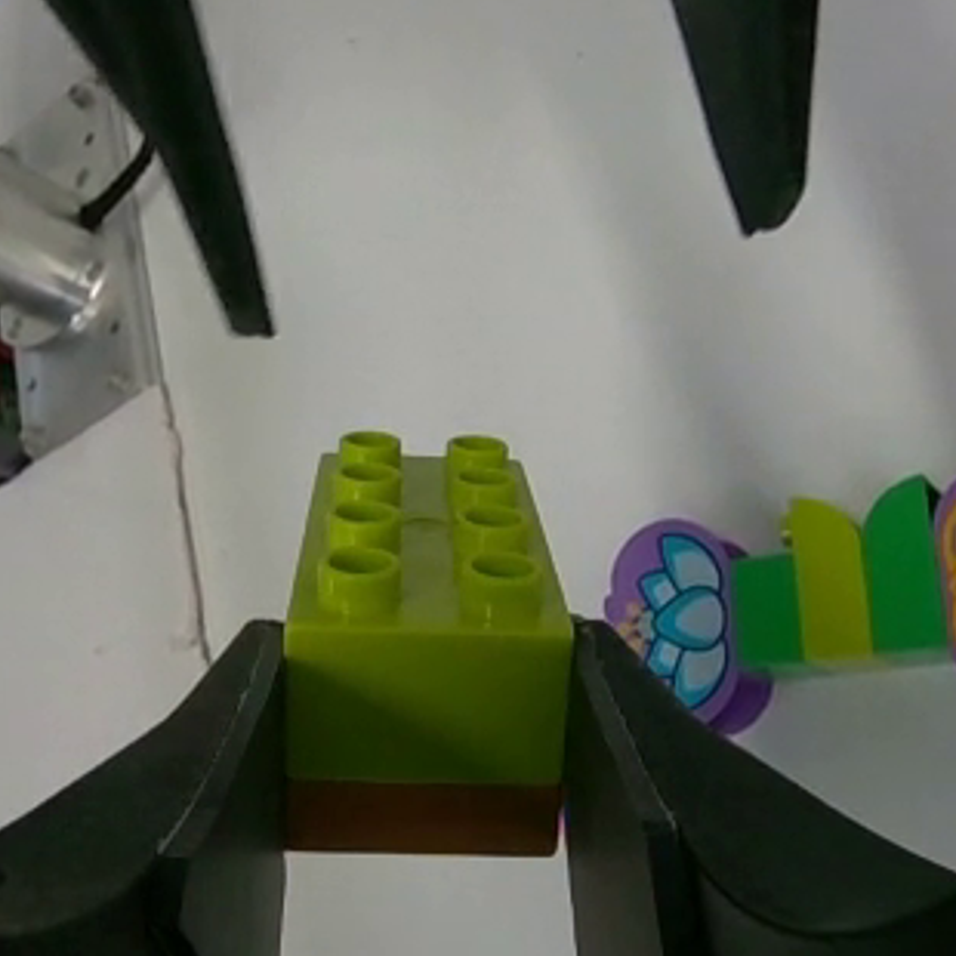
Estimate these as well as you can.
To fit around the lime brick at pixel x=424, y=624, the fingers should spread 3.1 cm.
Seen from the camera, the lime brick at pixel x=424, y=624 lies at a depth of 13.0 cm.
